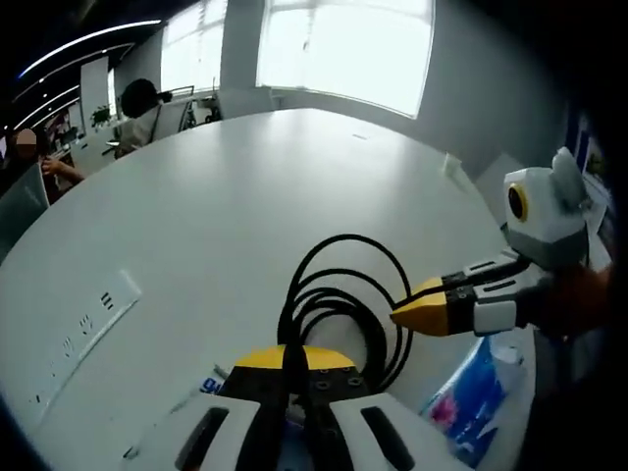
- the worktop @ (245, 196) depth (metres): 0.31
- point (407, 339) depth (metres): 0.17
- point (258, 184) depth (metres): 0.34
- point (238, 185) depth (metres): 0.33
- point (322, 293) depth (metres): 0.20
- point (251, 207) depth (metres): 0.29
